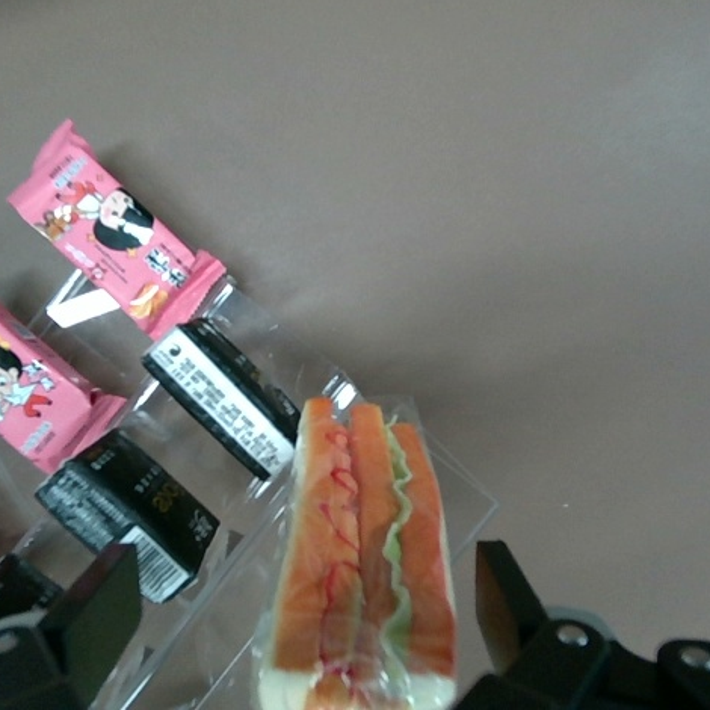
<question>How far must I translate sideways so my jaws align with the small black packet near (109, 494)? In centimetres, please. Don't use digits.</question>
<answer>left nine centimetres</answer>
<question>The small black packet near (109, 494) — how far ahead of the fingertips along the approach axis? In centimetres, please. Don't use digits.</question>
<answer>eight centimetres</answer>
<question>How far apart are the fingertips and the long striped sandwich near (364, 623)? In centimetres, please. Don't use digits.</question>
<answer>two centimetres</answer>
